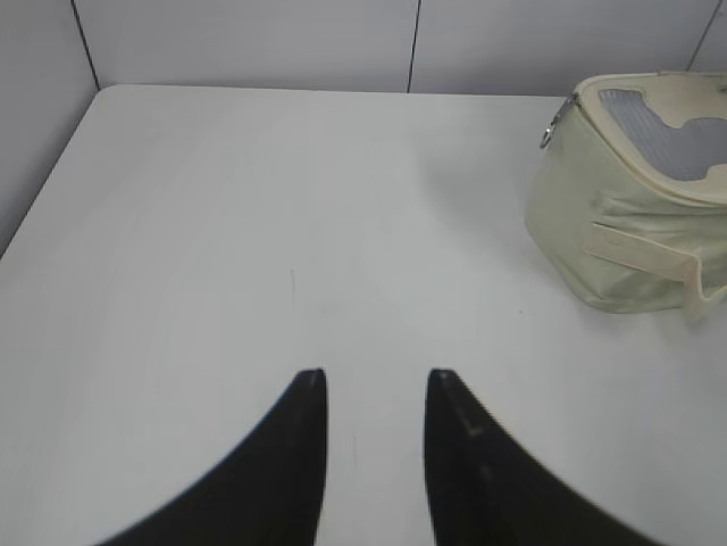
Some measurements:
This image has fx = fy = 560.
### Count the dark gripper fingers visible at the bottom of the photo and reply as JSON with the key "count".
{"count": 2}

### Work out how far point [232, 381] is from the camera's viewpoint. [centimeters]
39.9

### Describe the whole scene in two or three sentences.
A plain white surface fills most of the view, with light grey panels along its back and left side. A pale green fabric container with a grey mesh panel and a strap-like handle rests on the right, partly cut off by the edge of the photo. Two dark, blurry gripper fingers reach in from the bottom, and nothing is held between them.

### Depth reading at the bag at pixel [619, 217] (centimeters)?
41.3

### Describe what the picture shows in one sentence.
A pale green fabric bag or pouch with a grey mesh panel on top sits at the right side of an otherwise mostly empty white surface, with dark gripper fingers at the bottom.

